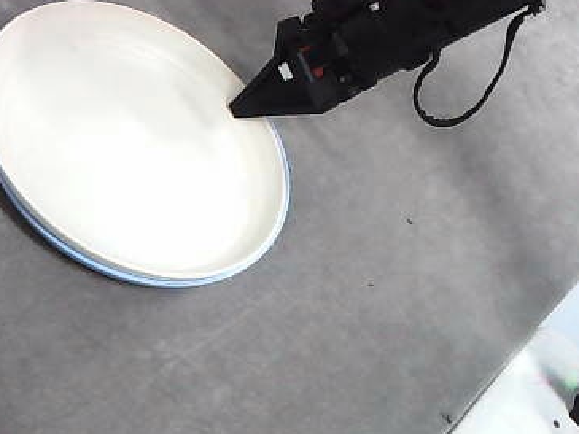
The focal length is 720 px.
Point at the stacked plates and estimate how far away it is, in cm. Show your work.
Position in the image: (129, 140)
Edge pixels: (7, 24), (250, 267)
Span in pixels = sqrt((250 - 7)^2 + (267 - 24)^2) = 344 px
Real span ≈ 21.5 cm
Depth = focal length * real span / span in pixels = 720 * 21.5 / 344 = 45.0 cm
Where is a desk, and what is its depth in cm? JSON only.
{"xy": [112, 410], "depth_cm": 39.6}
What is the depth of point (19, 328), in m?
0.395
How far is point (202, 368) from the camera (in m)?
0.432
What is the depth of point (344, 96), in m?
0.492
